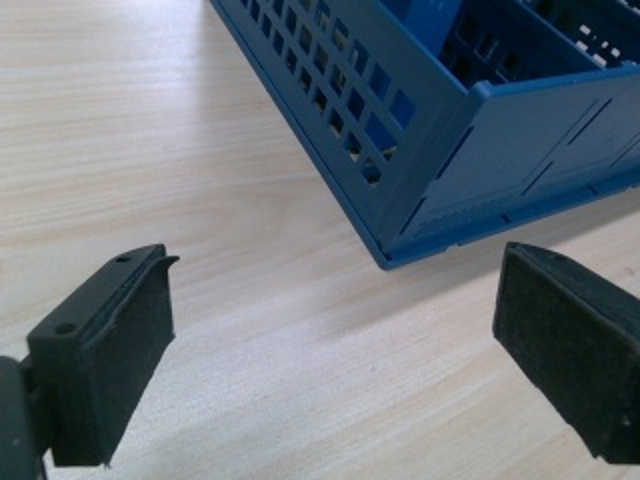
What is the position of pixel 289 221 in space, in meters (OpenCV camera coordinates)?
(-0.015, -0.009, 0.211)

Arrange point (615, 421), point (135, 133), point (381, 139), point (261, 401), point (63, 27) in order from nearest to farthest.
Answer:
point (615, 421) < point (261, 401) < point (381, 139) < point (135, 133) < point (63, 27)

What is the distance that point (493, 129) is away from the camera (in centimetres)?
15.4

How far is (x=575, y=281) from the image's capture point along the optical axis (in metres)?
0.08

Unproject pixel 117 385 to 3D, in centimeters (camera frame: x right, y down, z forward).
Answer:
(-3.4, 2.4, 7.0)

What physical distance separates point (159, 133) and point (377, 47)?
12.0 centimetres

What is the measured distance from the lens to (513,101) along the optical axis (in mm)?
146

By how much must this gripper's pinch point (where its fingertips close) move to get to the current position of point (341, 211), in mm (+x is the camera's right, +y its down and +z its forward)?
(8, -22, 110)

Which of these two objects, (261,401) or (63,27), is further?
(63,27)

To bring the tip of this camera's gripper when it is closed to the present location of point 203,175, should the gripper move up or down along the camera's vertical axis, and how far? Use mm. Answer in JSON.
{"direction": "up", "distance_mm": 40}

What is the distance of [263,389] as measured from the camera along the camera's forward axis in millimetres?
161

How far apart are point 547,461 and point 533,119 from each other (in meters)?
0.13

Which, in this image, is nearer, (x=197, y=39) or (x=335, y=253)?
(x=335, y=253)

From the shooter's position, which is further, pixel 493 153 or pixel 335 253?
pixel 335 253

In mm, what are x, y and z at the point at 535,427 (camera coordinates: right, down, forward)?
(87, 77, 182)

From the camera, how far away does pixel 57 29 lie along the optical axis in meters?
0.25

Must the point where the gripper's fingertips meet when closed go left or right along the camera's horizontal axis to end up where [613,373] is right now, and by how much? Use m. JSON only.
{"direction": "right", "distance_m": 0.043}

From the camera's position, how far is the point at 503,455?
17.1 cm

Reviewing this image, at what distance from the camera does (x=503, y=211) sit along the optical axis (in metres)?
0.23

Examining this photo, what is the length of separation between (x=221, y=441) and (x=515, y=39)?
0.22m

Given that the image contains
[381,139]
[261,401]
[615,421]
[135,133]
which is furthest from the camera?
[135,133]

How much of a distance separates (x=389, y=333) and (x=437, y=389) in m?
0.03

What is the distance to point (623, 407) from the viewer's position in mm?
69

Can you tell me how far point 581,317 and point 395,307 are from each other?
0.12m

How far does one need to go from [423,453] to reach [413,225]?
90mm

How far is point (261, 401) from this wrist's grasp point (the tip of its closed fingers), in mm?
72

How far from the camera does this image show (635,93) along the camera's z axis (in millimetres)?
184
